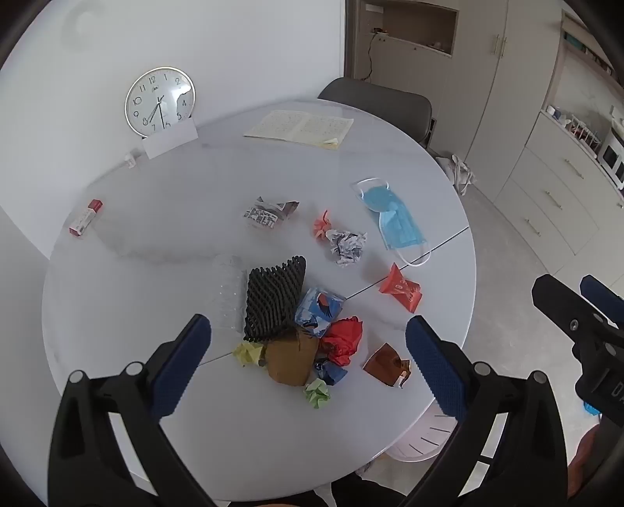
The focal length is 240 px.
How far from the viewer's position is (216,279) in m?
0.398

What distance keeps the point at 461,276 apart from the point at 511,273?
4.424 feet

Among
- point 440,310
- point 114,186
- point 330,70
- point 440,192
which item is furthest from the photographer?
point 330,70

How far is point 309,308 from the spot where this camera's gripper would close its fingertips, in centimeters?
19.4

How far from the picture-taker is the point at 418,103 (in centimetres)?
69.3

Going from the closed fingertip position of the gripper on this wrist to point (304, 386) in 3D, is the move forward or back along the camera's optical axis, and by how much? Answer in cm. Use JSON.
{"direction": "forward", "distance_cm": 16.9}

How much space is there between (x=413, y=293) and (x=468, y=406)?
318 millimetres

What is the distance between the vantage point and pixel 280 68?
70.1 cm

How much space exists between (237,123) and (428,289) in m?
0.775

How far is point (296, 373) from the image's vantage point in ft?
0.918

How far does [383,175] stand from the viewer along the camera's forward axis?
0.540 meters

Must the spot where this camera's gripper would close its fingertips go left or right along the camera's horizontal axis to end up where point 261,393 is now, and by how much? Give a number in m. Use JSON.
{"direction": "left", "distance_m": 0.065}

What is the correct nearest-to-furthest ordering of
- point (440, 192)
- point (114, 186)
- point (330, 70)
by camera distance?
point (440, 192)
point (114, 186)
point (330, 70)

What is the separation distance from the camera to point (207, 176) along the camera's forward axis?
561 mm

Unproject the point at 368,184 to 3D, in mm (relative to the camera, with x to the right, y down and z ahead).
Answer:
(138, -158, 521)

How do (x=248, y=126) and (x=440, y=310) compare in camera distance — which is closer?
(x=440, y=310)

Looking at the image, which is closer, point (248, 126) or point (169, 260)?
point (169, 260)

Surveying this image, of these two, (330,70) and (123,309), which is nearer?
(123,309)

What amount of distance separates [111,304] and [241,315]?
30.2 cm

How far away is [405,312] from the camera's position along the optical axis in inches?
14.01

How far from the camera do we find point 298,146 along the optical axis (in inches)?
24.25

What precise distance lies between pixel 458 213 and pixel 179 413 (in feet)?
2.208

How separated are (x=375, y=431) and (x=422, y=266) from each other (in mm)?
292

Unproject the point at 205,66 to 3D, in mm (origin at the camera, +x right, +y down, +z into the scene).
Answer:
(-340, -627, 562)

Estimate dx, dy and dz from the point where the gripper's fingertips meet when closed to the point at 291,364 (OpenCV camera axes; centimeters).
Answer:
(-2.0, 10.4, 15.1)

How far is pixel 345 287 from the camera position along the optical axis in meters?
0.385

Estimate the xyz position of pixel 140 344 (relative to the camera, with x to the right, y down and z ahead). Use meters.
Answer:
(-0.296, 0.161, 0.326)
